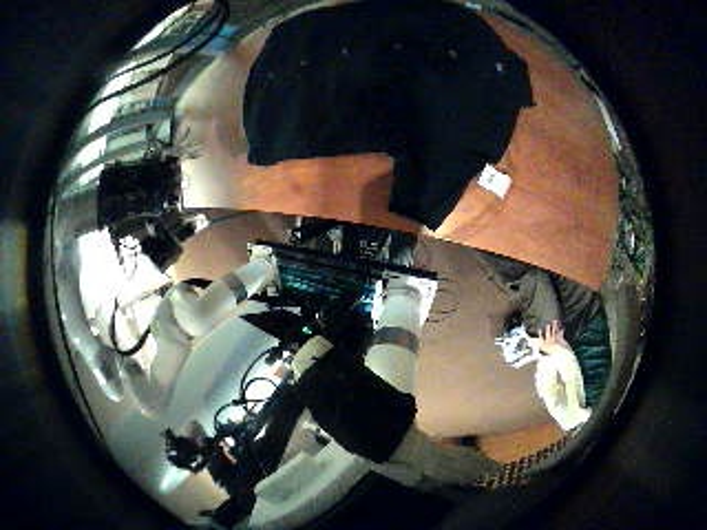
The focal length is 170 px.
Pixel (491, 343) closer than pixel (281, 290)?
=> nope
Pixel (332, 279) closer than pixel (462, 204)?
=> nope
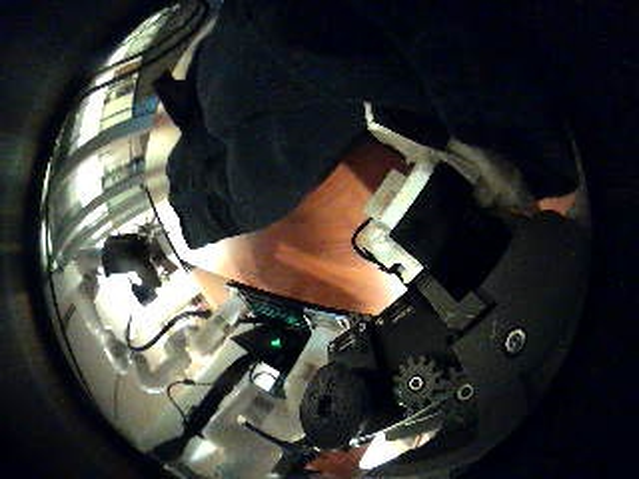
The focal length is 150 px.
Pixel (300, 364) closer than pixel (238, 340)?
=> yep
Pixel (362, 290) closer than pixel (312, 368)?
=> yep
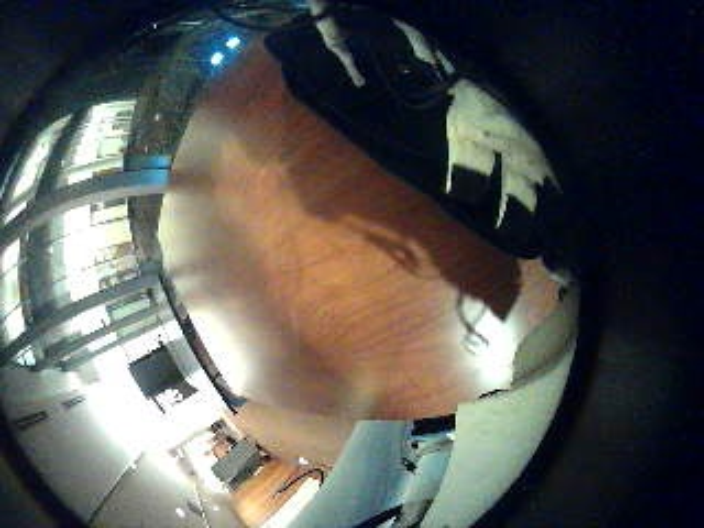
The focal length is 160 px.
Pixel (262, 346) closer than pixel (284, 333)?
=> nope
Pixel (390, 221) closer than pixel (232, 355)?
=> yep
